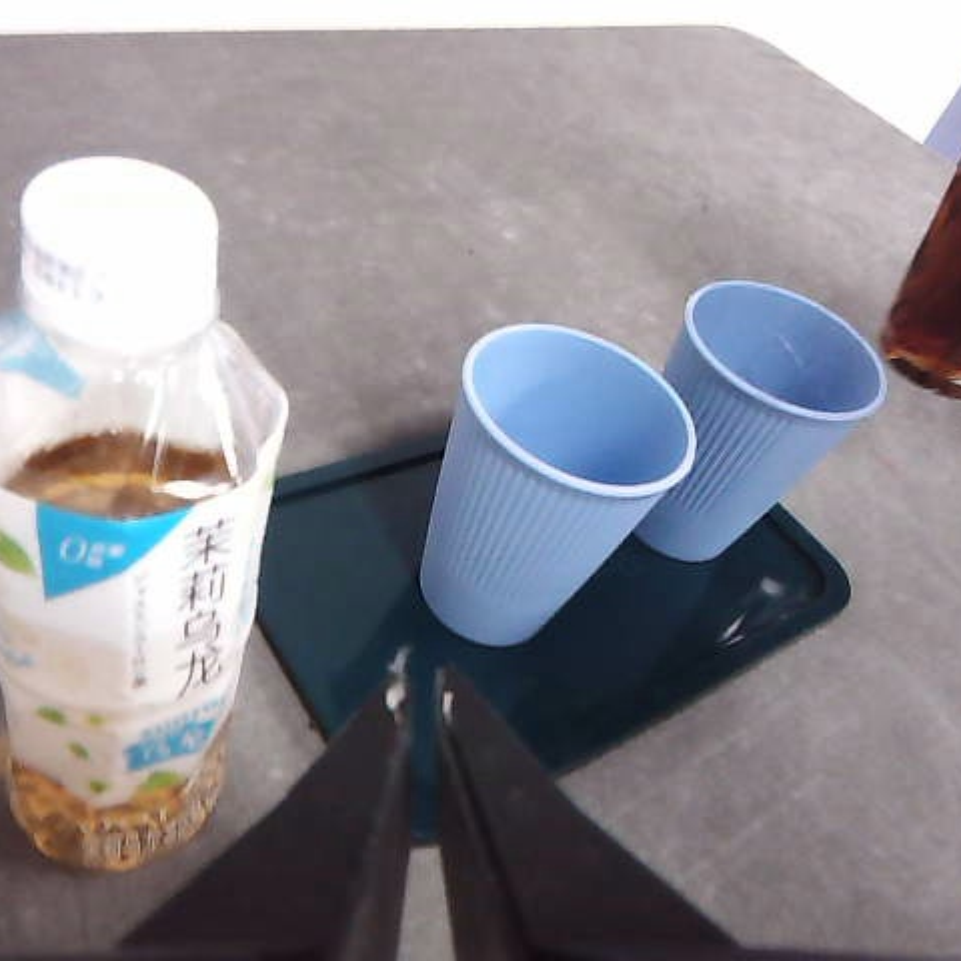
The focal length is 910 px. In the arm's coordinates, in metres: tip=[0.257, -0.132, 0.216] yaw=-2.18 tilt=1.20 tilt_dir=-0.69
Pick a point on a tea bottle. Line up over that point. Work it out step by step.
Tea bottle: pixel (117, 521)
Going straight down, the gripper lands: below the image
Error right in the image ≈ -0.052 m
Error up in the image ≈ 0.039 m
Image right, in the arm's axes = (cos(yaw), sin(yaw)) = (cos(-2.18), sin(-2.18)) = (-0.572, -0.820)
Image up, in the arm's axes = (-sin(yaw), cos(yaw)) = (0.820, -0.572)
Move = error right × image right + error up × image up = -0.052 × (-0.572, -0.820) + 0.039 × (0.820, -0.572) = (0.062, 0.020) m
Target = tip + move = (0.257, -0.132) + (0.062, 0.020) = (0.319, -0.112) m
Length of the move = √(0.062² + 0.020²) = 0.065 m
Lined up already (within 0.02 m)? 0.065 ≥ 0.02, so no
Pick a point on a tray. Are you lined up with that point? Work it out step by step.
Tray: pixel (711, 635)
Going straight down, the gripper lands: below the image
Error right in the image ≈ 0.163 m
Error up in the image ≈ 0.180 m
Image right, in the arm's axes = (cos(yaw), sin(yaw)) = (cos(-2.18), sin(-2.18)) = (-0.572, -0.820)
Image up, in the arm's axes = (-sin(yaw), cos(yaw)) = (0.820, -0.572)
Move = error right × image right + error up × image up = 0.163 × (-0.572, -0.820) + 0.180 × (0.820, -0.572) = (0.054, -0.237) m
Target = tip + move = (0.257, -0.132) + (0.054, -0.237) = (0.311, -0.369) m
Length of the move = √(0.054² + (-0.237)²) = 0.243 m
Lined up (within 0.02 m)? 0.243 ≥ 0.02, so no
